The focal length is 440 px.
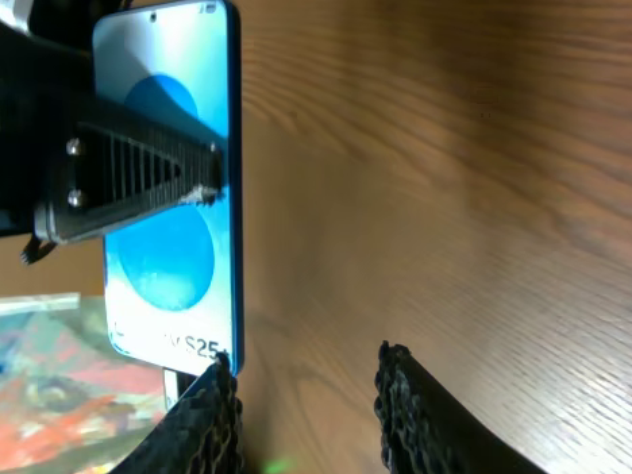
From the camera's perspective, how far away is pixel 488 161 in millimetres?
256

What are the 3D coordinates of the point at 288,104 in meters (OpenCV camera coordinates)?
(-0.027, -0.129, 0.423)

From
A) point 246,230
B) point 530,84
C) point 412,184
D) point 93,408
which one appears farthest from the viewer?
point 93,408

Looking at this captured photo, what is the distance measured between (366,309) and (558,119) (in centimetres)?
18.2

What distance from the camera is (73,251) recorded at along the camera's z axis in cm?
84.7

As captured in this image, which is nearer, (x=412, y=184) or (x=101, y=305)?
(x=412, y=184)

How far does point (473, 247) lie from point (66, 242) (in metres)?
0.216

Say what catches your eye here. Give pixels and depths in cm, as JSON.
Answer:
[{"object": "phone", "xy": [168, 274], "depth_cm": 19.1}]

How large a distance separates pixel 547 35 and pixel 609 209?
0.095m

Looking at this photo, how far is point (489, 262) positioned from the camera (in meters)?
0.257

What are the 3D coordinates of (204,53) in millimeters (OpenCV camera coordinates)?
(-43, -70, 164)

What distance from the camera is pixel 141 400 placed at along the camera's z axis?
42.82 inches

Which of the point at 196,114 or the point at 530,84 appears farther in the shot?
the point at 530,84

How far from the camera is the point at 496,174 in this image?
252mm

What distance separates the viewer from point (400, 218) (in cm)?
31.1

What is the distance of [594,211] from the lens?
21.2 centimetres

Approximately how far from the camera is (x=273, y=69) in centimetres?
44.6
